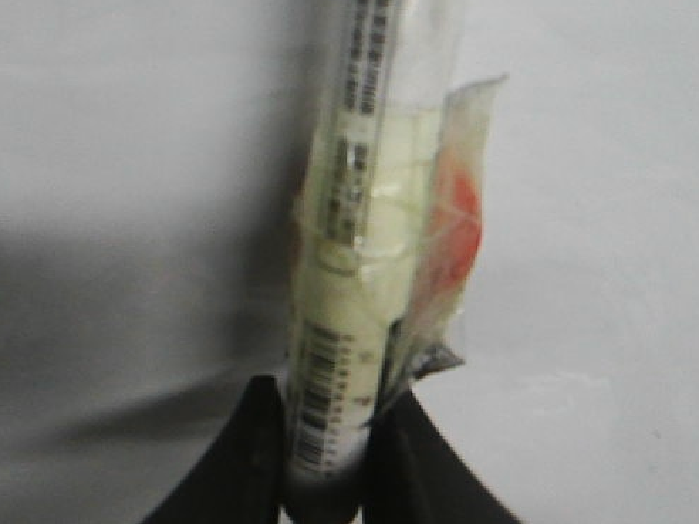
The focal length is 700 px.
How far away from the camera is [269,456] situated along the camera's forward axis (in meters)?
0.088

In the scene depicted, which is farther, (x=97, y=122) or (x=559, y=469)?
(x=559, y=469)

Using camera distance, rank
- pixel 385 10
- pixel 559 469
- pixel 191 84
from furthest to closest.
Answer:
1. pixel 559 469
2. pixel 191 84
3. pixel 385 10

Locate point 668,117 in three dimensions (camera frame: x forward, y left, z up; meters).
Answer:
(0.113, -0.051, 0.023)

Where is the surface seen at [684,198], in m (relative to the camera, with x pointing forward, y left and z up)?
(0.122, -0.057, 0.011)

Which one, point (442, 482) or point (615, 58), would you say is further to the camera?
point (615, 58)

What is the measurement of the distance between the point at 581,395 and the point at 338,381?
74 millimetres

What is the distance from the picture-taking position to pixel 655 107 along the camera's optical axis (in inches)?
4.38

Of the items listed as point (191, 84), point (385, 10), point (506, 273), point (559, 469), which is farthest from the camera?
point (559, 469)

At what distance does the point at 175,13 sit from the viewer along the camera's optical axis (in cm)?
9.4

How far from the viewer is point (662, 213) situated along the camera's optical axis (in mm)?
123

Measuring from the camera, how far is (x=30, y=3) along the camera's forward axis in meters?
0.091

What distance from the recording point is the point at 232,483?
3.22 inches

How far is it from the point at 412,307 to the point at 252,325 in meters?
0.042

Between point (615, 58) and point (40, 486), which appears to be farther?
point (40, 486)

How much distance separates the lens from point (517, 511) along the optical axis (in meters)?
0.164

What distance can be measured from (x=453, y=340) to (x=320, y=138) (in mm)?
60

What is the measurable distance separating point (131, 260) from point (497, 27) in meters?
0.068

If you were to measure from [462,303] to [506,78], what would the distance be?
0.041 m

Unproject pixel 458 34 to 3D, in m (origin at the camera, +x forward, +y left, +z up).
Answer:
(0.087, -0.014, 0.028)

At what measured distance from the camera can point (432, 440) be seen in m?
0.094

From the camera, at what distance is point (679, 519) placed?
0.578 feet

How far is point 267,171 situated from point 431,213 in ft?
0.103
